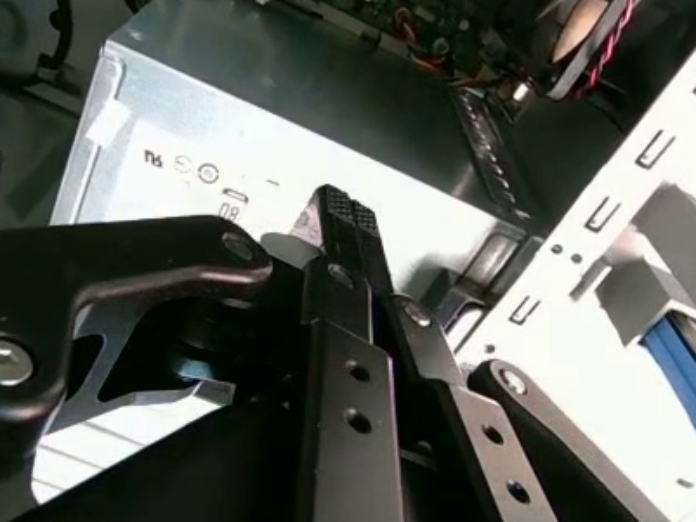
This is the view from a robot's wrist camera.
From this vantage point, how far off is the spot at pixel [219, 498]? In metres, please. 0.072 metres
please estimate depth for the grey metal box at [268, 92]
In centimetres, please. 21.2 centimetres
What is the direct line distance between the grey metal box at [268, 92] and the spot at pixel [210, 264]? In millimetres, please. 120 millimetres
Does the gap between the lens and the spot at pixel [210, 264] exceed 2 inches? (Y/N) Y
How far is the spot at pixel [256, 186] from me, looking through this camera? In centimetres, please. 21.1 centimetres
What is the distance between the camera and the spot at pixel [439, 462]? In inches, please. 3.7 inches
